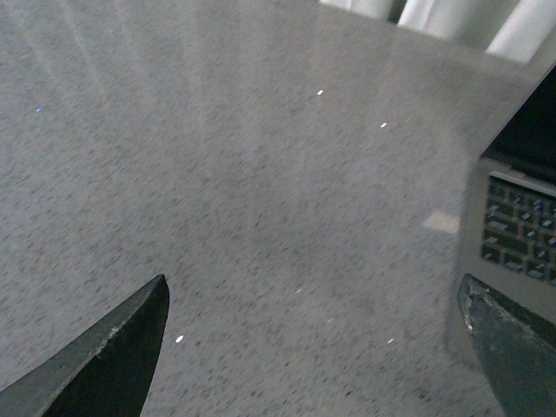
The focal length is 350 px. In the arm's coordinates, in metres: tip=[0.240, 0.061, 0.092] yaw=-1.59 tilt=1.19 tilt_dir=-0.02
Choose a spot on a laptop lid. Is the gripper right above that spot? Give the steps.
Laptop lid: at (524, 145)
Where the gripper would land: (281, 399)
Error right in the image ≈ 0.234 m
Error up in the image ≈ 0.216 m
Image right, in the arm's axes = (cos(yaw), sin(yaw)) = (cos(-1.59), sin(-1.59)) = (-0.019, -1.000)
Image up, in the arm's axes = (-sin(yaw), cos(yaw)) = (1.000, -0.019)
Move = error right · image right + error up · image up = 0.234 · (-0.019, -1.000) + 0.216 · (1.000, -0.019) = (0.212, -0.238) m
New position = tip + move = (0.240, 0.061) + (0.212, -0.238) = (0.452, -0.177) m
Length of the move = √(0.212² + (-0.238)²) = 0.319 m
Lined up (within 0.02 m)? 0.319 ≥ 0.02, so no
